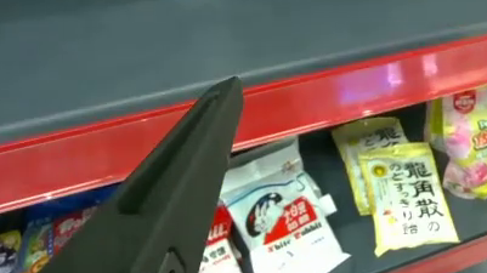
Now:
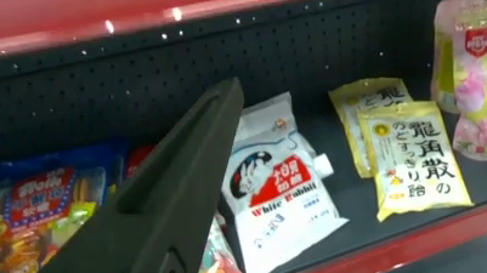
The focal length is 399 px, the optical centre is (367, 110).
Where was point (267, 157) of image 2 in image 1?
[278, 198]
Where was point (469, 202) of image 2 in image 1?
[456, 239]
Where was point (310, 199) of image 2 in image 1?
[316, 237]
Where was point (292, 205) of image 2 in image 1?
[300, 242]
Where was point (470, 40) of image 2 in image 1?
[458, 99]
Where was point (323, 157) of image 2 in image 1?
[327, 197]
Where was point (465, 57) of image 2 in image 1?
[453, 114]
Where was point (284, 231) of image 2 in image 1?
[294, 266]
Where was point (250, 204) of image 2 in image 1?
[264, 242]
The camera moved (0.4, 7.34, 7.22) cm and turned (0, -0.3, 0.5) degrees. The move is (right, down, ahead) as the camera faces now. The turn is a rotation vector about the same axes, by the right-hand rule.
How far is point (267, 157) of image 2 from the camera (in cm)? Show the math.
Same point in image 1: (278, 198)
Lens distortion: small
Corrected for the turn = (278, 198) rotated by (0, 0.3, -0.5) degrees = (281, 199)
Disparity in y = 199 - 157 = 42 px
Pixels from centre = 199 - 110 = 89 px
Depth = (focal length × move down - pixels from centre × move ahead) / disparity = (399 × 7.34 - 89 × 7.22) / 42 = (2928.66 - 642.58) / 42 = 2286.08 / 42 = 54.4 cm
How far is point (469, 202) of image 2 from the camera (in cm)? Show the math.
Same point in image 1: (456, 239)
Lens distortion: small
Corrected for the turn = (456, 239) rotated by (0, 0.3, -0.5) degrees = (459, 238)
Disparity in y = 238 - 202 = 36 px
Pixels from centre = 238 - 110 = 128 px
Depth = (focal length × move down - pixels from centre × move ahead) / disparity = (399 × 7.34 - 128 × 7.22) / 36 = (2928.66 - 924.16) / 36 = 2004.5 / 36 = 55.7 cm
